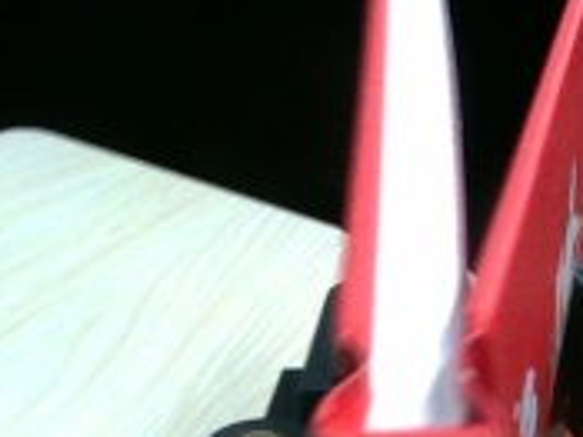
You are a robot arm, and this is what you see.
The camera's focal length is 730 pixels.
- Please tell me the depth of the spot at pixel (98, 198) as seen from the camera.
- 59.1 centimeters.
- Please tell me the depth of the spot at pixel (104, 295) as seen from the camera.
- 47.1 centimeters.
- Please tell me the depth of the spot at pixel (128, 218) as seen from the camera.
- 56.9 centimeters.
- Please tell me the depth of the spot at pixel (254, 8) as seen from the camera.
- 137.3 centimeters.
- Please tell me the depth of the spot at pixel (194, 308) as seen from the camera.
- 47.2 centimeters.
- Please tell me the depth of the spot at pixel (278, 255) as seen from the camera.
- 55.6 centimeters.
